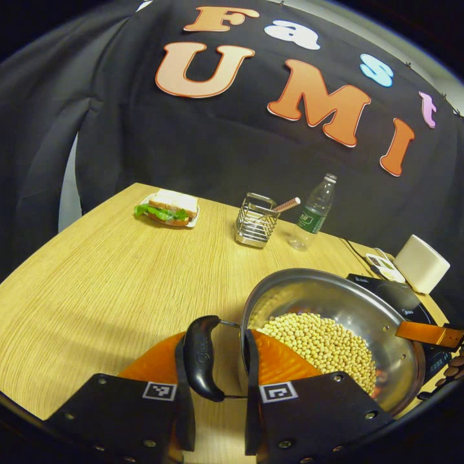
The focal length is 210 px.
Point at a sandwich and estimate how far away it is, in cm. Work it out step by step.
Pixel: (169, 208)
Edge pixels: (148, 202), (196, 214)
Apparent span = √((196 - 148)² + (214 - 202)²) = 49 px
Physical span ≈ 10.3 cm
Distance = focal length × physical span / apparent span = 210 × 10.3 / 49 = 44.1 cm
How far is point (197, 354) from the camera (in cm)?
9.5
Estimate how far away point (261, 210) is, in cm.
41.6
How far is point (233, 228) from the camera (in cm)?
49.8
